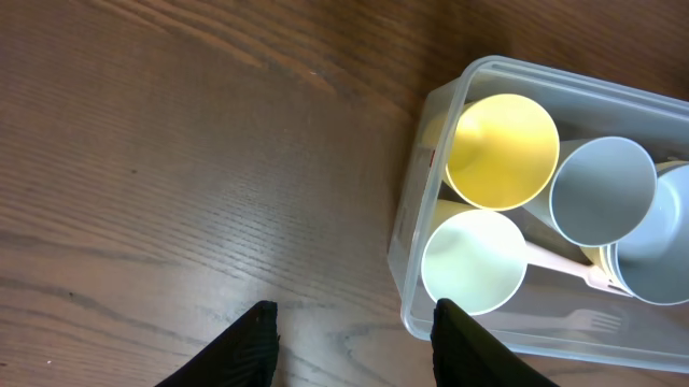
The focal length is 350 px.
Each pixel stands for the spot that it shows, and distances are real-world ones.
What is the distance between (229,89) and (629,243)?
38.8 cm

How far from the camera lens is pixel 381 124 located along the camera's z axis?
0.299 metres

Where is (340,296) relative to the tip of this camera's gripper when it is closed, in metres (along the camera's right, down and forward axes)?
(-0.006, 0.062, 0.231)

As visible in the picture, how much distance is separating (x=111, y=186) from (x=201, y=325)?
0.144 metres

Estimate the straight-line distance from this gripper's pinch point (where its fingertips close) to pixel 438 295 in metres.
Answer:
0.160

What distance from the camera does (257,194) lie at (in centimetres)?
29.9

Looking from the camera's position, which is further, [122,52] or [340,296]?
[340,296]

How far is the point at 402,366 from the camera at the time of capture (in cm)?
34.9

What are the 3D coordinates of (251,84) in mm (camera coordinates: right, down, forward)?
(-78, -89, 281)

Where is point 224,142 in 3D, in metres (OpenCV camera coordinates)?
(-0.102, -0.043, 0.288)

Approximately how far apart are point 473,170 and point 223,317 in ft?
0.848

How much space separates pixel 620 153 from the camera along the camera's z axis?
0.243 m

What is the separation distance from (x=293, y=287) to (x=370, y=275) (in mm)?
72

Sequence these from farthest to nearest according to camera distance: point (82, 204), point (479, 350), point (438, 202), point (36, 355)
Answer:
1. point (36, 355)
2. point (82, 204)
3. point (438, 202)
4. point (479, 350)

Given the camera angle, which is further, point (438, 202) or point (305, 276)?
point (305, 276)

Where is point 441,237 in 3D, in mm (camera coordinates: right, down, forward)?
(68, 31, 251)

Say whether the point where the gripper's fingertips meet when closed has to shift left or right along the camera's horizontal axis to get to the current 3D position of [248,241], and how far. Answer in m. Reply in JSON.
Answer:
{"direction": "left", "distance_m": 0.086}

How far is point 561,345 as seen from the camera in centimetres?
25.3

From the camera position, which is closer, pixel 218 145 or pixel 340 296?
pixel 218 145

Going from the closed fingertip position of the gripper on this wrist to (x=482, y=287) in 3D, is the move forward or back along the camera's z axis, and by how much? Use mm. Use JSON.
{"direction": "forward", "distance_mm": 157}

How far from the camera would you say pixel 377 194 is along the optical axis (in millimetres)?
311

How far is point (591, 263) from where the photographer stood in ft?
1.129

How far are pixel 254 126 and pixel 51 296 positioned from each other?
22.8cm

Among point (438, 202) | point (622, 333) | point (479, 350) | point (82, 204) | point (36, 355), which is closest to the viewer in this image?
point (479, 350)

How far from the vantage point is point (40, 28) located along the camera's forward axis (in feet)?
0.843

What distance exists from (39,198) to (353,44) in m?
0.284

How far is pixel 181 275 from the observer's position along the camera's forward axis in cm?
30.6
